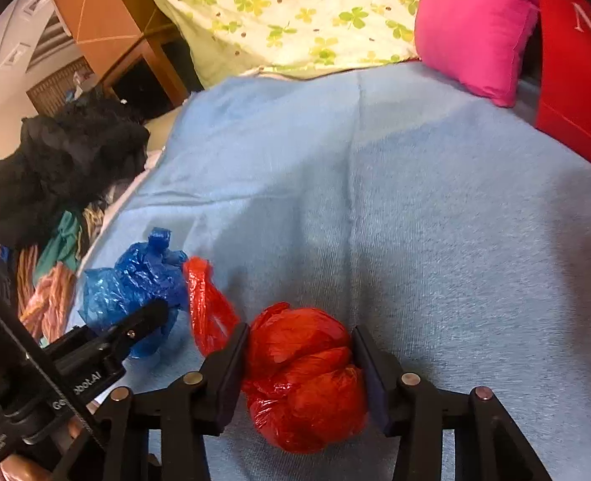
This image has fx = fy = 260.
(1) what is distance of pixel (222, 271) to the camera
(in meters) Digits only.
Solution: 0.220
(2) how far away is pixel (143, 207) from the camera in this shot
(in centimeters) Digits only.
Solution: 40.8
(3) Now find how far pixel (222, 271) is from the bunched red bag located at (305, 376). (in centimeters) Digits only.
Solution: 14.9
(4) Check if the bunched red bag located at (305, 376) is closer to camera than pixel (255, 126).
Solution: Yes
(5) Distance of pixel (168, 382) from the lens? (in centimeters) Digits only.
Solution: 15.4
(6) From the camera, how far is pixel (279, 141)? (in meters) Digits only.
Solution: 0.350
